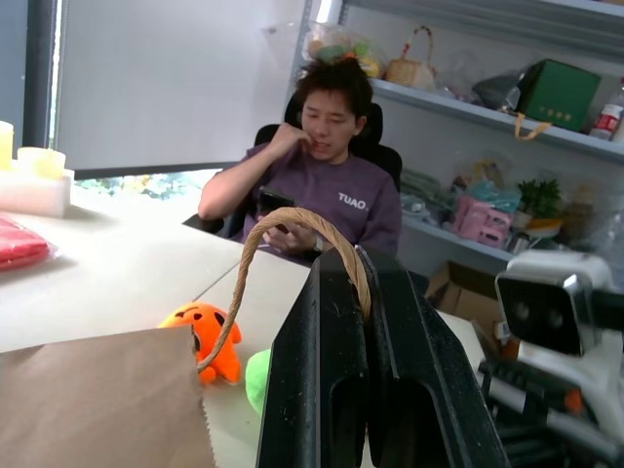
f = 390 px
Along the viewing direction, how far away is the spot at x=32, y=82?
about 82.6 cm

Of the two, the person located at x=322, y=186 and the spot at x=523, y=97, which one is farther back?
the spot at x=523, y=97

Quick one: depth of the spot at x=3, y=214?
about 50.2 cm

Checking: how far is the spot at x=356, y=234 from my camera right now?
about 104.8 cm

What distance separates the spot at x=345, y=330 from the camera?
about 6.3 cm

